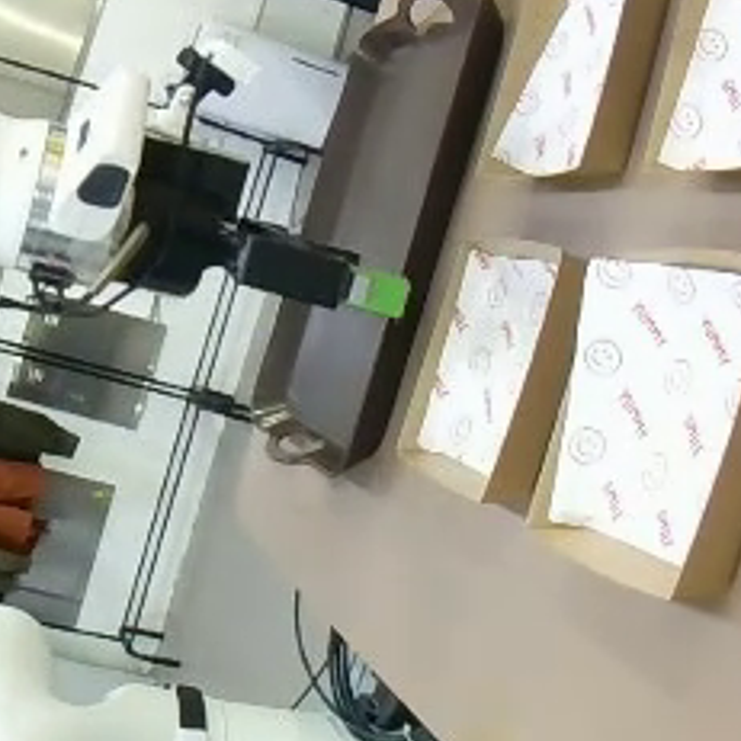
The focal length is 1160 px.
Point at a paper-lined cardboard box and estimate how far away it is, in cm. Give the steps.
Position in the image: (476, 425)
Endpoints: (458, 492), (529, 246)
Apparent size = sqrt((529 - 458)**2 + (492 - 246)**2) = 256 px
Actual size ~ 15.1 cm
Distance = focal length * actual size / apparent size = 1160 * 15.1 / 256 = 68.4 cm
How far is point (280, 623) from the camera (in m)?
3.399
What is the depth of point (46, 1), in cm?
396.9
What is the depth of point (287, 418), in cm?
103.1
